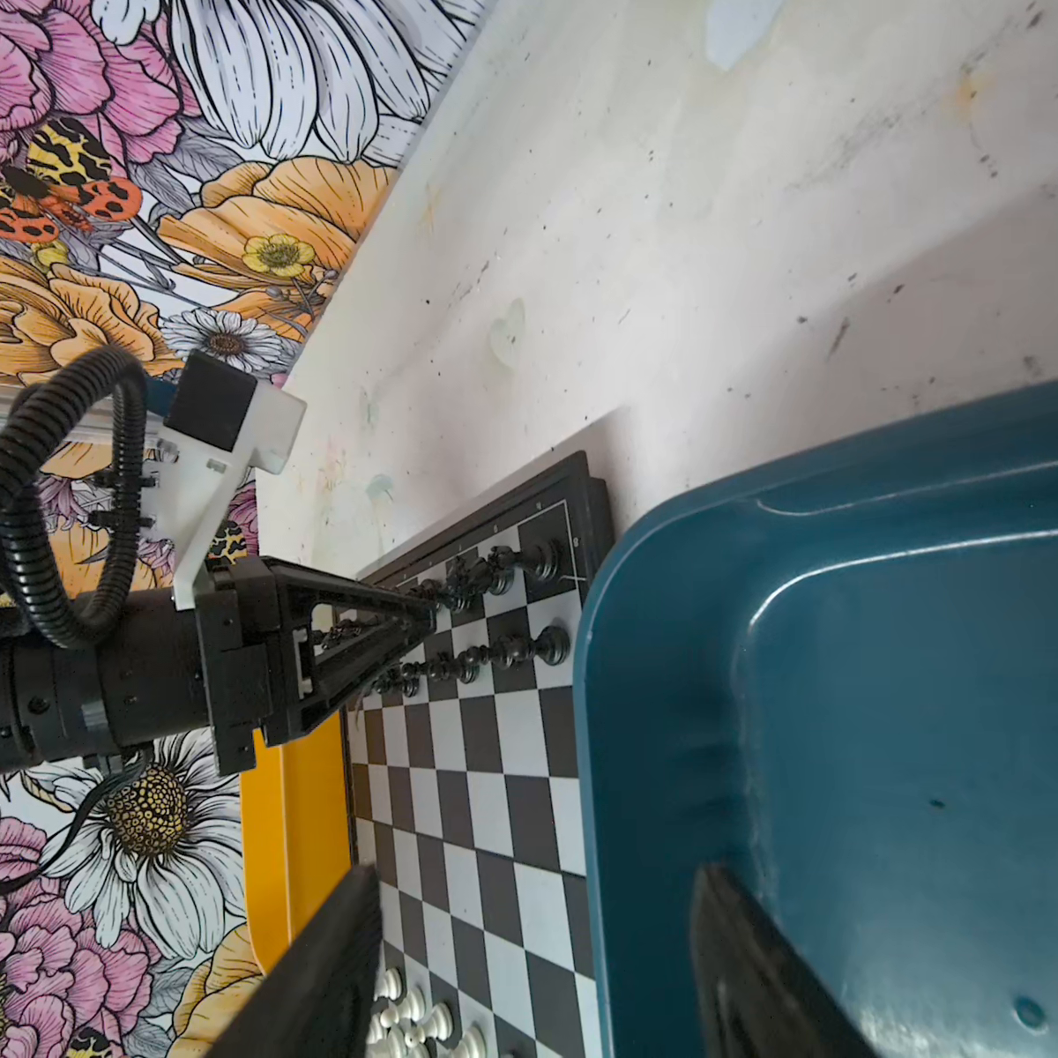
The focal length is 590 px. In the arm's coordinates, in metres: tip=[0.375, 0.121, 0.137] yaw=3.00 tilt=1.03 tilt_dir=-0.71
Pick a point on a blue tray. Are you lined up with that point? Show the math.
Blue tray: at (989, 666)
Spot straight below the gripper: (881, 755)
Offset right in the image ≈ 0.026 m
Offset up in the image ≈ 0.026 m
Image right, in the arm's axes = (cos(yaw), sin(yaw)) = (cos(3.00), sin(3.00)) = (-0.990, 0.141)
Image up, in the arm's axes = (-sin(yaw), cos(yaw)) = (-0.141, -0.990)
Move = offset right × image right + offset up × image up = 0.026 × (-0.990, 0.141) + 0.026 × (-0.141, -0.990) = (-0.029, -0.022) m
New position = tip + move = (0.375, 0.121) + (-0.029, -0.022) = (0.346, 0.099) m
Length of the move = √((-0.029)² + (-0.022)²) = 0.036 m
Lined up (within 0.02 m)? 0.036 ≥ 0.02, so no
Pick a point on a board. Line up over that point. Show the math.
Board: at (460, 755)
Spot straight below the gripper: (881, 755)
Offset right in the image ≈ -0.206 m
Offset up in the image ≈ -0.045 m
Image right, in the arm's axes = (cos(yaw), sin(yaw)) = (cos(3.00), sin(3.00)) = (-0.990, 0.141)
Image up, in the arm's axes = (-sin(yaw), cos(yaw)) = (-0.141, -0.990)
Move = offset right × image right + offset up × image up = -0.206 × (-0.990, 0.141) + (-0.045) × (-0.141, -0.990) = (0.210, 0.016) m
New position = tip + move = (0.375, 0.121) + (0.210, 0.016) = (0.585, 0.137) m
Length of the move = √(0.210² + 0.016²) = 0.211 m
Lined up before the move (within 0.02 m)? 0.211 ≥ 0.02, so no
